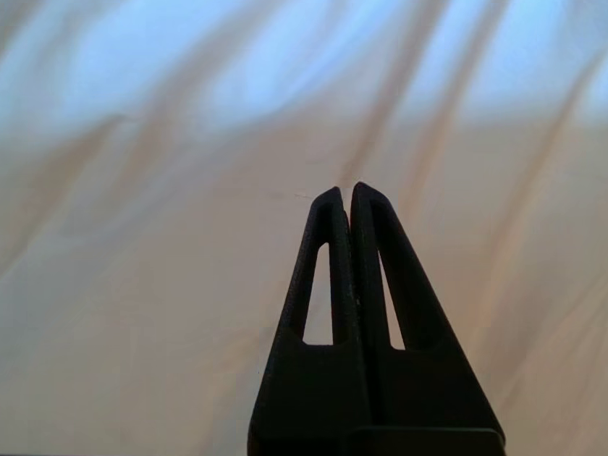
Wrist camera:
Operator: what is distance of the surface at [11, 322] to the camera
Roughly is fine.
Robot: approximately 235 millimetres
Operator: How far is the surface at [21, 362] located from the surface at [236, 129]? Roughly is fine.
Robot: approximately 161 millimetres
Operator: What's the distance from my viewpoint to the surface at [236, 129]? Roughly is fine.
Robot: approximately 232 millimetres
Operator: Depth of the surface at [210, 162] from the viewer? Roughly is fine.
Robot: approximately 238 millimetres
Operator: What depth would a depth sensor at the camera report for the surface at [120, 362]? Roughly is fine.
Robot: approximately 256 millimetres
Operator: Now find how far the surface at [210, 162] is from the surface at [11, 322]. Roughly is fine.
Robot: approximately 127 millimetres
